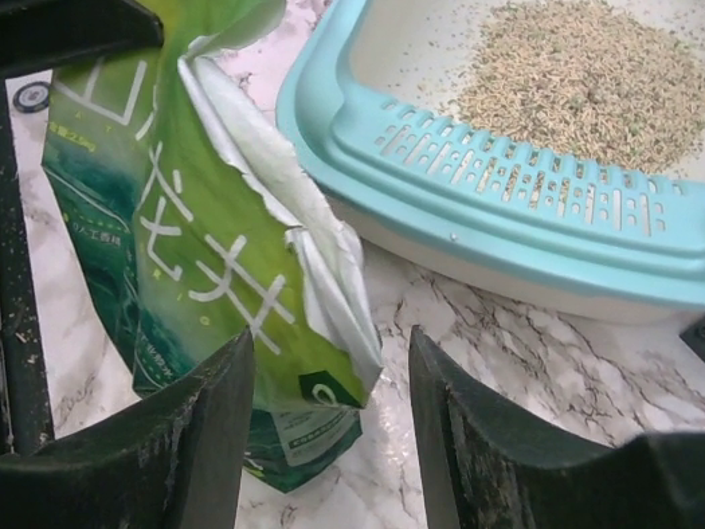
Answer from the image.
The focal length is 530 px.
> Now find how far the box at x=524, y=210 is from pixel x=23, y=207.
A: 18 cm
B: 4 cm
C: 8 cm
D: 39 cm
D
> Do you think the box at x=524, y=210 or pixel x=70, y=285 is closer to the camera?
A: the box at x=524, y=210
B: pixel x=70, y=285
A
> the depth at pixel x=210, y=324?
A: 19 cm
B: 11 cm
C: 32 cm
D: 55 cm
A
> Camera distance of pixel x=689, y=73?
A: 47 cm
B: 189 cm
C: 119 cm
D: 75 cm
A
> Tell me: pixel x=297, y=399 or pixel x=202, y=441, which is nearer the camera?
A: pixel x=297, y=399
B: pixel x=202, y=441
B
